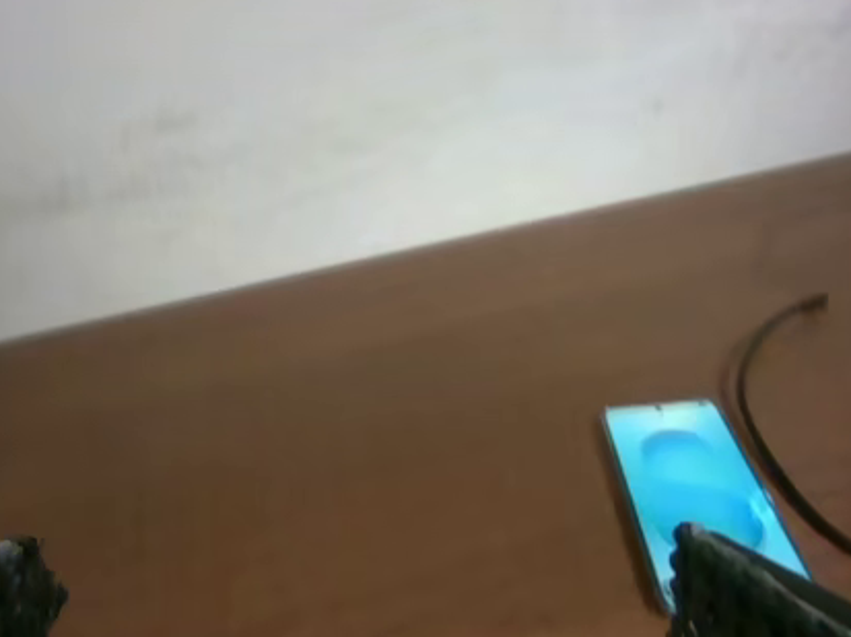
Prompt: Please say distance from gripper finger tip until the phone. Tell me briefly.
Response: My estimate: 0.334 meters.

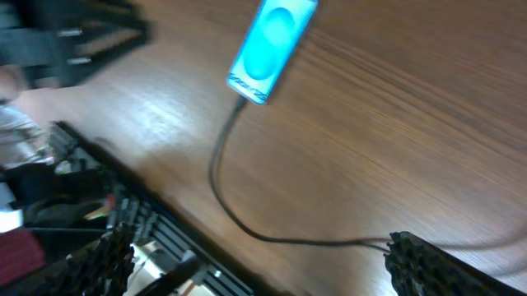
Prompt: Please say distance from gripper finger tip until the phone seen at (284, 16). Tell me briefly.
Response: My estimate: 0.316 meters.

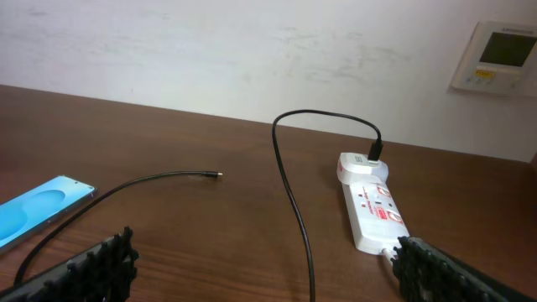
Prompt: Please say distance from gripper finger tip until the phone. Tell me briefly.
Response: My estimate: 0.354 meters.

